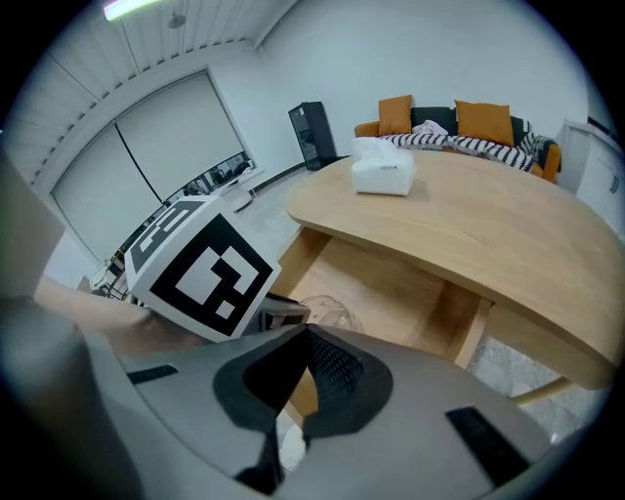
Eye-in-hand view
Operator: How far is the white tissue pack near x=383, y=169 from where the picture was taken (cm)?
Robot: Around 19.9cm.
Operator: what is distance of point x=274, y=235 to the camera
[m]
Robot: Around 1.179m.
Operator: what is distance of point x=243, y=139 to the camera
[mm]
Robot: Around 2055mm.
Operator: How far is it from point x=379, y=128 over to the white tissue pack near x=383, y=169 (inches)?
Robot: Around 66.6in.
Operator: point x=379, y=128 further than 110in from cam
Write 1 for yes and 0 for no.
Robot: 0
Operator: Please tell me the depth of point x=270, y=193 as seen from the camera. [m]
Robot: Around 2.161m.
